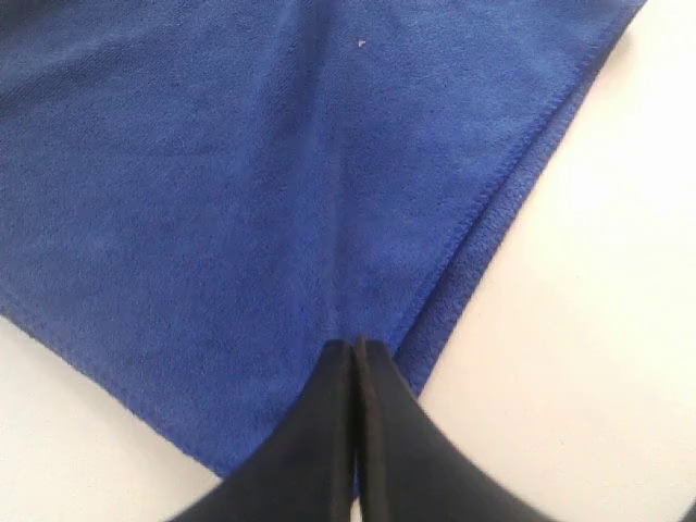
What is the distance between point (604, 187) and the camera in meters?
0.282

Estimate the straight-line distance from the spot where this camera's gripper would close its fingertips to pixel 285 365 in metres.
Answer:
0.112

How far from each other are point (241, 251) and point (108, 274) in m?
0.057

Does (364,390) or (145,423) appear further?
(145,423)

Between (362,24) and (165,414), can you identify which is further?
(362,24)

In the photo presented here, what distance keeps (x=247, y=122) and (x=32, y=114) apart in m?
0.098

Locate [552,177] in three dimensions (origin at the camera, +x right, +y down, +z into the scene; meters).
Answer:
(0.108, -0.031, 0.280)

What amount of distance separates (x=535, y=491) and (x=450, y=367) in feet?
0.200

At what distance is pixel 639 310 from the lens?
0.866 feet

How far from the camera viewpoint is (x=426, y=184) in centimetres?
26.1

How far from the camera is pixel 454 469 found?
7.0 cm

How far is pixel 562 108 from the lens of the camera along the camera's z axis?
286 mm

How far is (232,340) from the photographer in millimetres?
227

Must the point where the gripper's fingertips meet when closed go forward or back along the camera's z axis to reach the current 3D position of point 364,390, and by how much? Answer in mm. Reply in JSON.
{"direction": "back", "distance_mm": 27}

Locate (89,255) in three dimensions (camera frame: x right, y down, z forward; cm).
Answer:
(-11.0, 0.8, 23.3)

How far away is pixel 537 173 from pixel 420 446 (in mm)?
222

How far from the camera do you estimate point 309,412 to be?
0.085m

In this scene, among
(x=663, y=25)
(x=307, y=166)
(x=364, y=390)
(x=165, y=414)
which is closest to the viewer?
(x=364, y=390)

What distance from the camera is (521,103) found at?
0.281 meters

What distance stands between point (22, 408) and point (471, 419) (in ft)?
0.605

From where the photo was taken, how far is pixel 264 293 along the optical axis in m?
0.237

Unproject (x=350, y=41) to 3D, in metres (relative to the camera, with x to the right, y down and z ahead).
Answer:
(0.002, -0.102, 0.280)

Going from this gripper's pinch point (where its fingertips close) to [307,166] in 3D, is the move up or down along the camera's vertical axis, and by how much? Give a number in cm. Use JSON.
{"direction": "up", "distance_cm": 6.6}

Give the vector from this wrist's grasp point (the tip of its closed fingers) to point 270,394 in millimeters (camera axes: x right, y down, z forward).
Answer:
(-33, 33, 101)

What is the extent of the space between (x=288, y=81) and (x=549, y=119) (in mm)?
136

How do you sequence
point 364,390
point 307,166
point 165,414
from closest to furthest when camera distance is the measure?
point 364,390 < point 165,414 < point 307,166

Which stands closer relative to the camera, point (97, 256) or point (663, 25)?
point (97, 256)
